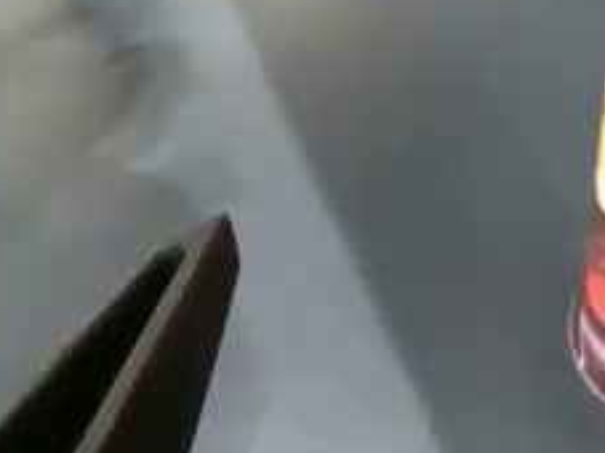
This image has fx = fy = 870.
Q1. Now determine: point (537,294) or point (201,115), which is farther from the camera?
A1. point (201,115)

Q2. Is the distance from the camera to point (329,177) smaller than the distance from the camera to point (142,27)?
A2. yes

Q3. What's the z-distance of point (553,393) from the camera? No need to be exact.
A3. 257 mm

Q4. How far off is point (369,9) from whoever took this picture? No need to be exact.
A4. 358 mm

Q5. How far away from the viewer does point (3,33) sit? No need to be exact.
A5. 384 mm

